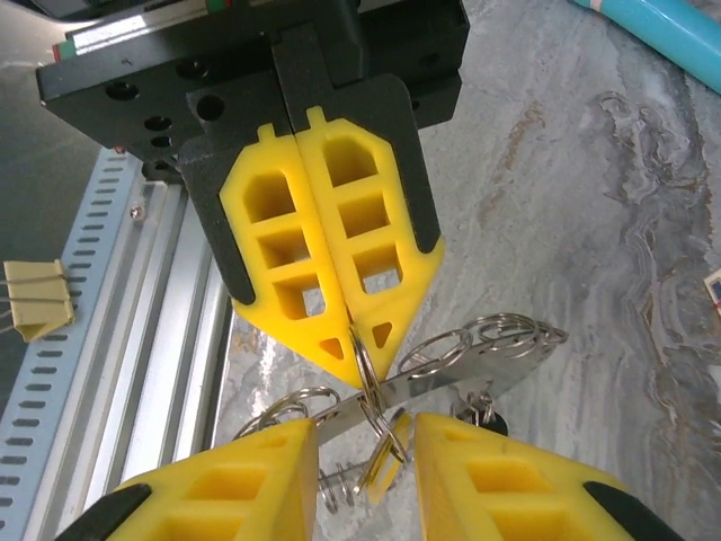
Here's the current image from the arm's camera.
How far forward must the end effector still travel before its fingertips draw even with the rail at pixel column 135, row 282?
Roughly 20.7 centimeters
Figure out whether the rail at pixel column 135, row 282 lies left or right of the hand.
Left
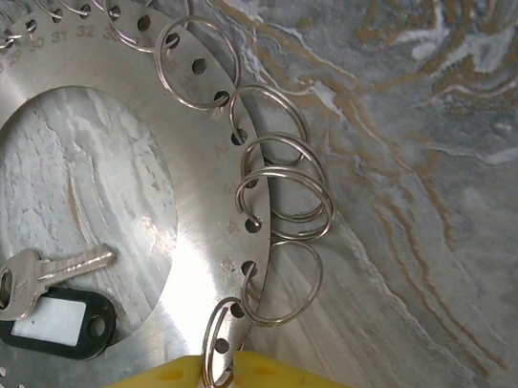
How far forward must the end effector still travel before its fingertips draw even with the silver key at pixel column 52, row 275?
Roughly 4.1 centimeters
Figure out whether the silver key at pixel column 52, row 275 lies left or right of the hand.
Left
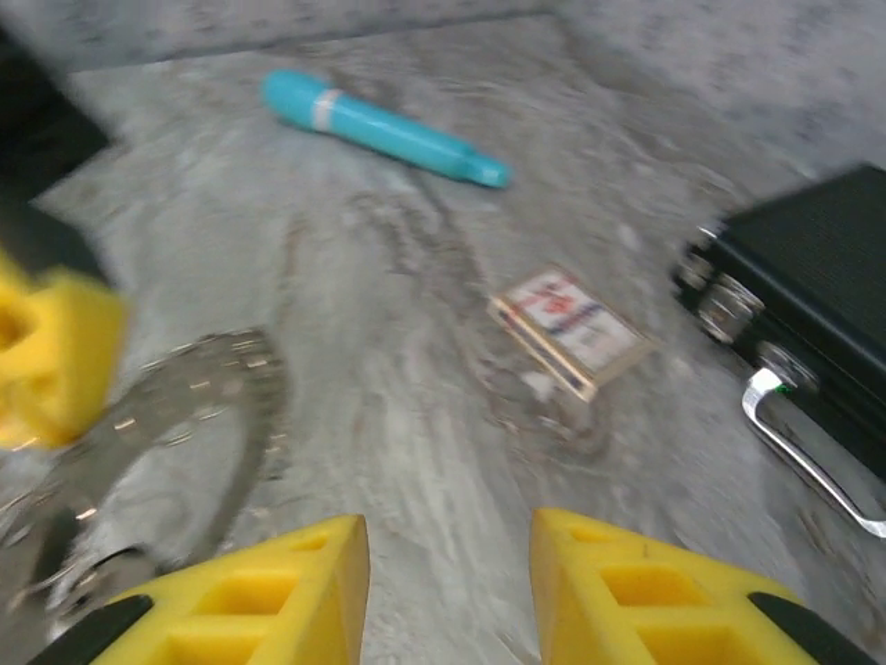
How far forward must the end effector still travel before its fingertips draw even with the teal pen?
Roughly 42.0 centimeters
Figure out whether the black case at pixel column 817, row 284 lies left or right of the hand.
Right
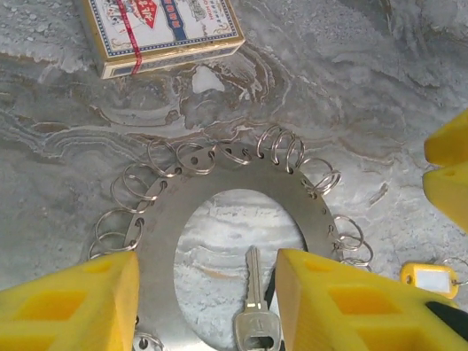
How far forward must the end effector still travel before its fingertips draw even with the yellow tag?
Roughly 10.8 centimeters
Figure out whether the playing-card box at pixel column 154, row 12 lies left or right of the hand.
Left
